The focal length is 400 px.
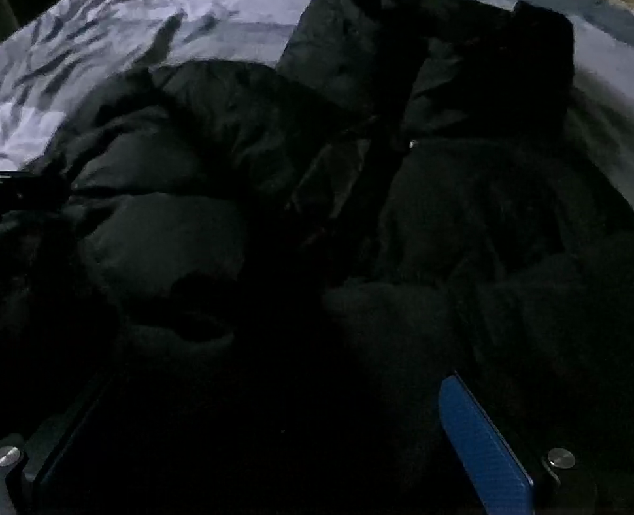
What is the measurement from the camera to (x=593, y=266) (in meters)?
0.192

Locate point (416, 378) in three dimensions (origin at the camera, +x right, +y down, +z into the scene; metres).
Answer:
(0.038, 0.046, 0.145)

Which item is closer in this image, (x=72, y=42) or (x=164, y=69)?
(x=164, y=69)

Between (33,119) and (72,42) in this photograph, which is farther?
(72,42)

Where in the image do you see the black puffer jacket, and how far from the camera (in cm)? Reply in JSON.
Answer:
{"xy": [340, 180], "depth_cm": 27.8}

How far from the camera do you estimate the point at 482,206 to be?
0.835 feet

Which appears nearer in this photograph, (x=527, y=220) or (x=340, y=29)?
(x=527, y=220)

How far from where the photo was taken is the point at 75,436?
0.239 ft

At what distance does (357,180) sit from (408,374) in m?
0.162

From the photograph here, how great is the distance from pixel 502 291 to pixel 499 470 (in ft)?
0.383

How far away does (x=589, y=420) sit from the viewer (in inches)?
5.28

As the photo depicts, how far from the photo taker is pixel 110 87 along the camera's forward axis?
0.284 meters

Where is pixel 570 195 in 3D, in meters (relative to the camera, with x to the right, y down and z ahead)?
(0.183, -0.044, 0.247)

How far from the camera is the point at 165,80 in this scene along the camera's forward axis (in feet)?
1.121

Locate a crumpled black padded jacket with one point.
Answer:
(223,180)

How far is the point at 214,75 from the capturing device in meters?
0.334

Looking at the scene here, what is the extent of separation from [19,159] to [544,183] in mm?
541

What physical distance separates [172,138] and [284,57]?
196 millimetres

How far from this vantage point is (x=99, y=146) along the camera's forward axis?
24.5 centimetres
